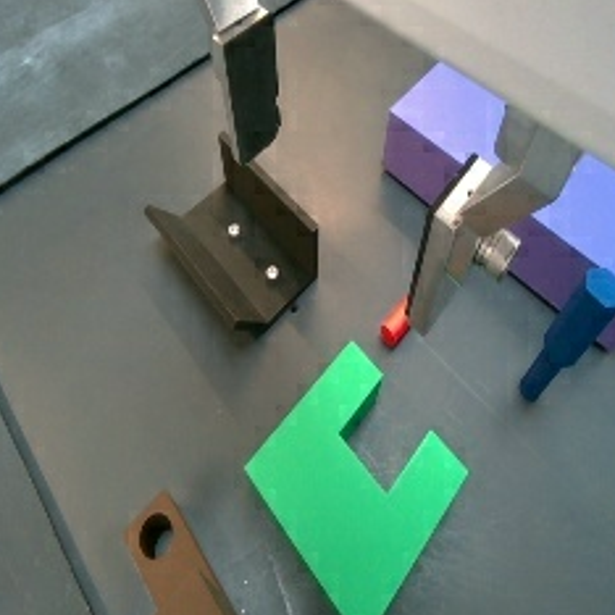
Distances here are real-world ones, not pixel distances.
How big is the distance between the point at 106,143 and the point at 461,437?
0.40 m

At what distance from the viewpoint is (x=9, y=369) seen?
317mm

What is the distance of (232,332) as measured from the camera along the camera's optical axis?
0.33m

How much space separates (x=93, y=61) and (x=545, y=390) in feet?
1.59

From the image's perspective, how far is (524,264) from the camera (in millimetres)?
338

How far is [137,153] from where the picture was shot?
42.0 centimetres

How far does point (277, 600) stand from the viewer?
0.25m

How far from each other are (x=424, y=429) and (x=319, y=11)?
1.440 ft

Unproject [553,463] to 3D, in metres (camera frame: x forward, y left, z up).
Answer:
(0.287, -0.173, -0.083)

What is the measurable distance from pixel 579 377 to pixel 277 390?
0.770ft

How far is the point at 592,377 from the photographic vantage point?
31.5 cm

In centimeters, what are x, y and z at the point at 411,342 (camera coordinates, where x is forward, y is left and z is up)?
(32.8, -8.3, -2.1)

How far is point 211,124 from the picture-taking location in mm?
440

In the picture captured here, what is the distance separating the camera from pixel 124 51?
0.44 meters

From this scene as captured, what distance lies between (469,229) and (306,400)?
0.18 metres

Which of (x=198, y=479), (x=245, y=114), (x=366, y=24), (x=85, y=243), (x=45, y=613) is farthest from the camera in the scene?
(x=366, y=24)

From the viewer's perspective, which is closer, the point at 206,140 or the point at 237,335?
the point at 237,335

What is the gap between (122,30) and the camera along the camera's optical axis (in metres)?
0.44

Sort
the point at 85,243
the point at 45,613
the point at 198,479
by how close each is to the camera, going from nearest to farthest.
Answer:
the point at 45,613 < the point at 198,479 < the point at 85,243

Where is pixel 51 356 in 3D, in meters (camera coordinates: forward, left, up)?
(0.323, 0.202, -0.029)

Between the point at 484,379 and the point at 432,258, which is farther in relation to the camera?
the point at 484,379

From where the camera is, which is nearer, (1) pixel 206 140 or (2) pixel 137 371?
(2) pixel 137 371

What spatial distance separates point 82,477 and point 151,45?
1.151 ft
